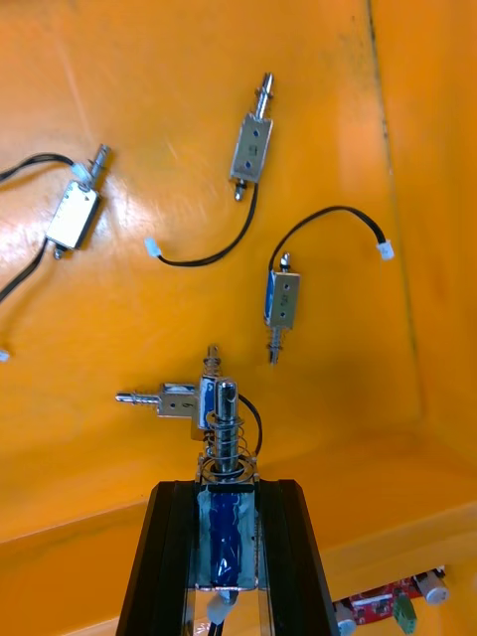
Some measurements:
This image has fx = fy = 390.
What's the camera depth reading for the point at (318, 129) (metres)? Round it. Use a full sentence.
The point at (318, 129) appears at a camera distance of 0.20 meters.
How far from the camera would you say the point at (253, 423) is (metres)? Round it. Use a full sentence.
The point at (253, 423) has a depth from the camera of 0.23 meters.
Estimate how far from the lens the point at (300, 323) is. Use metres. Round it. Use a full sentence.
Relative to the camera, the point at (300, 323) sits at a depth of 0.22 meters.
The point at (376, 71) to the point at (253, 423), how far (metres)? Round it. Use a full sentence.
Between the point at (376, 71) and the point at (253, 423), the distance is 0.20 meters.
Let me check the distance from the point at (300, 323) to the point at (419, 444). Use metres. Round it. Use a full sentence.
The Euclidean distance from the point at (300, 323) to the point at (419, 444) measures 0.10 meters.
Where along the depth axis is the point at (407, 363), counting from the camera (metres)? Round it. Use a full sentence.
The camera depth at the point at (407, 363) is 0.24 meters.
distance camera the point at (419, 444)
Use metres. Round it. Use a full sentence.
The camera is separated from the point at (419, 444) by 0.23 meters.
